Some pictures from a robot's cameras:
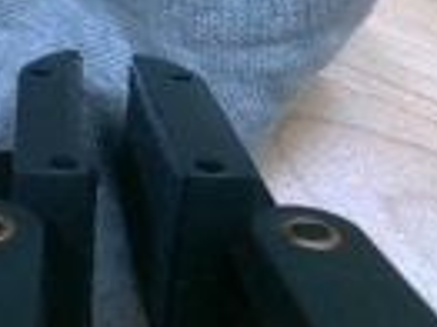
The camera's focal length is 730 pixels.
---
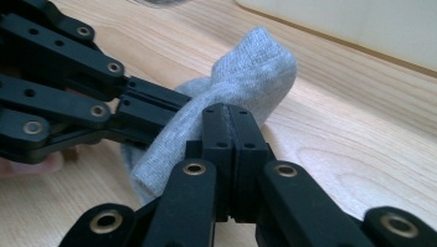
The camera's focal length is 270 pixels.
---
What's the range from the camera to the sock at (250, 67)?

~4 in

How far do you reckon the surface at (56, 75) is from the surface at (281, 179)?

~4 in

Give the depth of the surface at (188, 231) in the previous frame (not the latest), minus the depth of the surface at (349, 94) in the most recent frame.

-3 in

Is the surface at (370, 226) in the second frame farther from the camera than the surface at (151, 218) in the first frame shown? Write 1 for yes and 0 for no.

0

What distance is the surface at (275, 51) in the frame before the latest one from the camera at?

~4 in

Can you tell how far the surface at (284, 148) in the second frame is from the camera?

~5 in

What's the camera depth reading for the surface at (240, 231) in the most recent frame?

~5 in

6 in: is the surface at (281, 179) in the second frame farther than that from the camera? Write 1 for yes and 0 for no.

0

